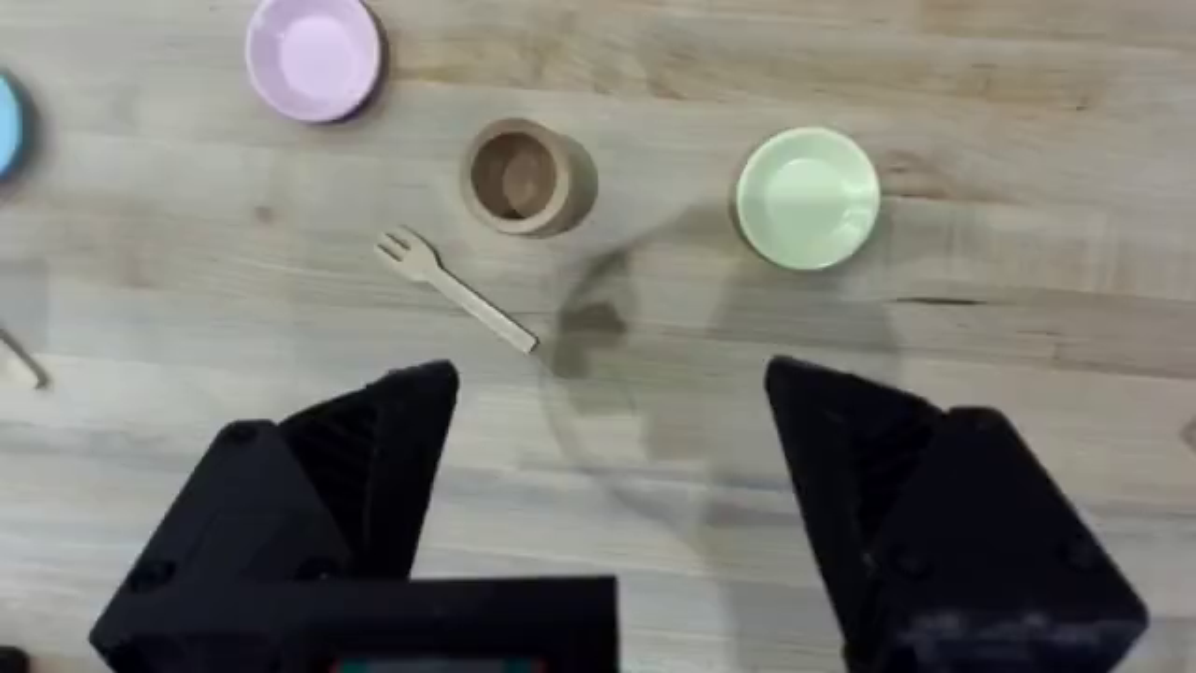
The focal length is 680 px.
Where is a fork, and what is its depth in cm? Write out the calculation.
Pixel: (404, 251)
Opposite edges: (381, 235), (536, 339)
Span in the image = √((536 - 381)² + (339 - 235)²) = 187 px
Actual span ≈ 11.3 cm
Depth = focal length × actual span / span in the image = 680 × 11.3 / 187 = 41.1 cm
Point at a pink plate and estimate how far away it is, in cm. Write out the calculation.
Pixel: (313, 45)
Opposite edges: (247, 60), (380, 60)
Span in the image = 380 - 247 = 133 px
Actual span ≈ 7.8 cm
Depth = focal length × actual span / span in the image = 680 × 7.8 / 133 = 39.9 cm
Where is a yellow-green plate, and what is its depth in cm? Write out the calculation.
Pixel: (808, 189)
Opposite edges: (735, 198), (879, 198)
Span in the image = 879 - 735 = 144 px
Actual span ≈ 8.1 cm
Depth = focal length × actual span / span in the image = 680 × 8.1 / 144 = 38.2 cm
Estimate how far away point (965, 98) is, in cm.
38.9
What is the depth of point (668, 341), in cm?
41.1
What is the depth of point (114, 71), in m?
0.414
